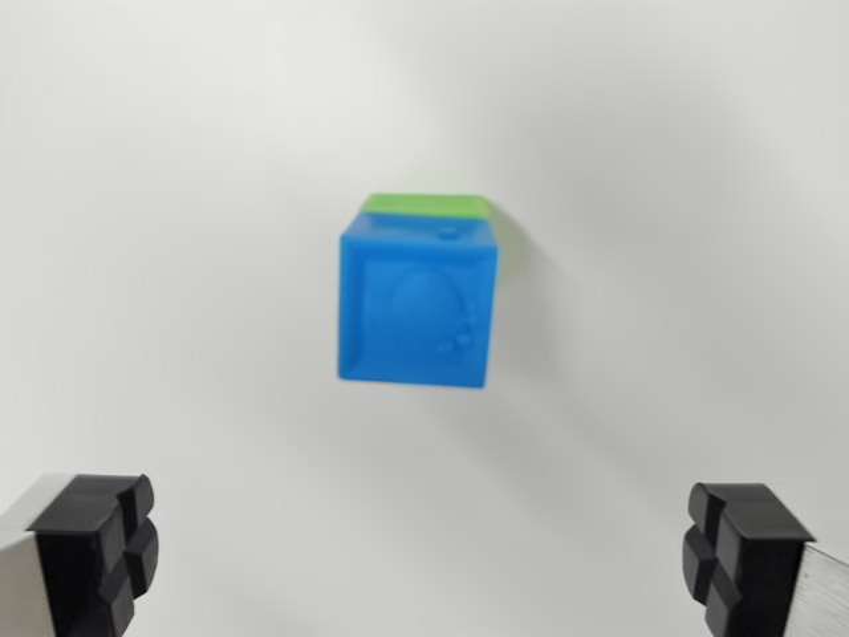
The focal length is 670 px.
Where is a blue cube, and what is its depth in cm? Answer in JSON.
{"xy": [417, 285], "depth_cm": 23.4}
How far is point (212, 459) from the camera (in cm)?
37.0
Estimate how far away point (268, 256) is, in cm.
33.9
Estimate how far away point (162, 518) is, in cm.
37.9
